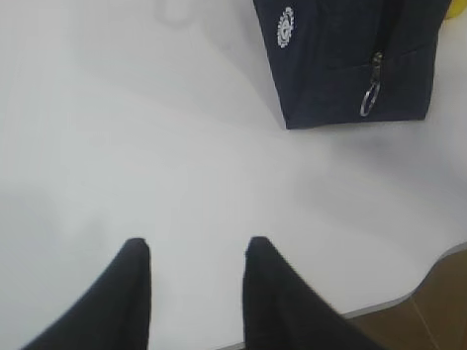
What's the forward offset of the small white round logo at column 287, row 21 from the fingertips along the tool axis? I'd say 0.333 m.
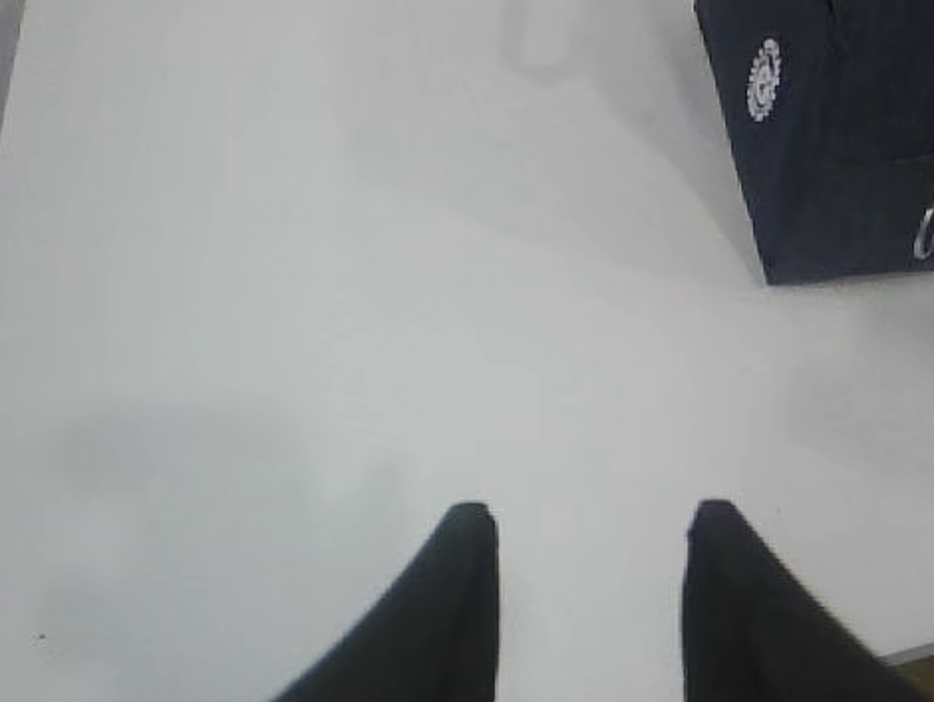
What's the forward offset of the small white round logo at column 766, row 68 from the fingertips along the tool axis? I'd say 0.337 m.
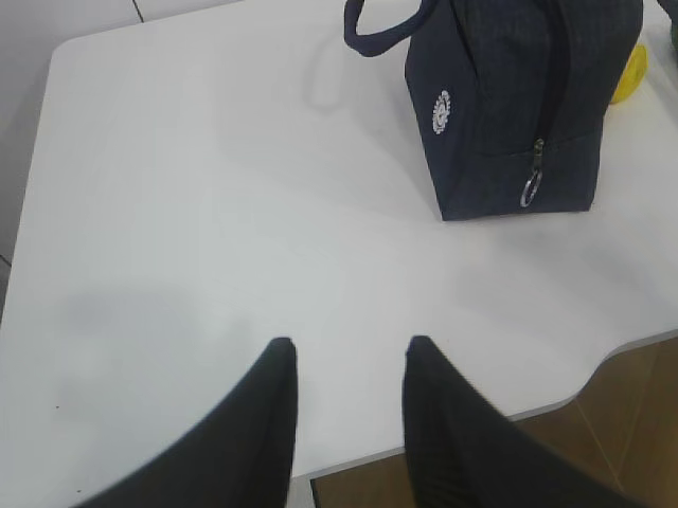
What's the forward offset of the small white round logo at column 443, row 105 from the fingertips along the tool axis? I'd say 0.336 m.
